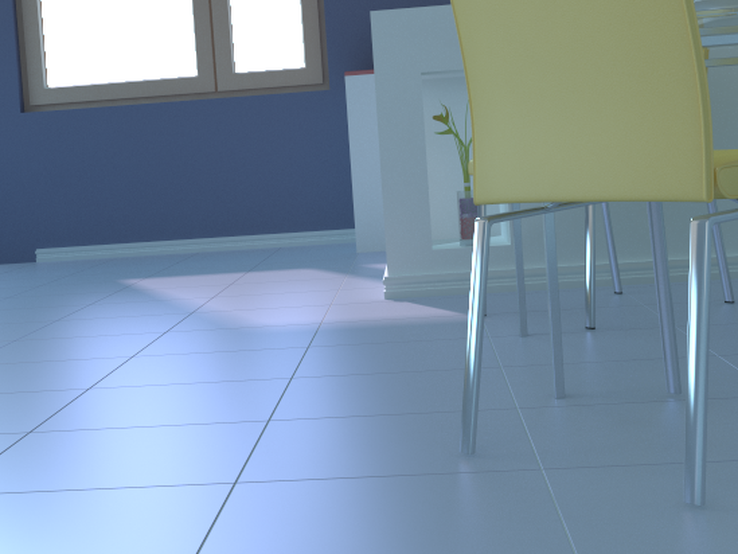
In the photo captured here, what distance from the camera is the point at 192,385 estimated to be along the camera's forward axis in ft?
7.31

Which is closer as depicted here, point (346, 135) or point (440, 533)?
point (440, 533)

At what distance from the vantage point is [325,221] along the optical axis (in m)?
5.54

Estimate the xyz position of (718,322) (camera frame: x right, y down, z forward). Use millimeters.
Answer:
(741, 94, 2583)

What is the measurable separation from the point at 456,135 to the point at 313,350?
3.46 ft

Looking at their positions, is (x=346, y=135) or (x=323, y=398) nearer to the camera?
(x=323, y=398)

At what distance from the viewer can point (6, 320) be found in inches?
134

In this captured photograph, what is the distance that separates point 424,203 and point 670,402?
5.09 feet

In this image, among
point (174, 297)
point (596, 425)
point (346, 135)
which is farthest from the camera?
point (346, 135)

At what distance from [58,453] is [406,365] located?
0.77 metres

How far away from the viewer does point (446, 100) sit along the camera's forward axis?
143 inches

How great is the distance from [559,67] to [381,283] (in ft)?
7.72

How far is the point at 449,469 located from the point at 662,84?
1.81 feet

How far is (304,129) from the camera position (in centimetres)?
550

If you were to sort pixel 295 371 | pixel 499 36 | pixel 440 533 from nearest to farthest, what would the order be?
1. pixel 440 533
2. pixel 499 36
3. pixel 295 371

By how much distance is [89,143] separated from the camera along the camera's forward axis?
554 cm

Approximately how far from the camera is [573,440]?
166 cm

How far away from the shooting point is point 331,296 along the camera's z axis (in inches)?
137

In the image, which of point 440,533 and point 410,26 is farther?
point 410,26

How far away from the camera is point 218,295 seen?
3.71 metres

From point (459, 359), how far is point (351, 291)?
4.23 ft

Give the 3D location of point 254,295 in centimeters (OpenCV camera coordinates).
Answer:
(-35, 6, 364)

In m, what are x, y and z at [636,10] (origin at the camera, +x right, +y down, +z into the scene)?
(0.30, -0.30, 1.33)
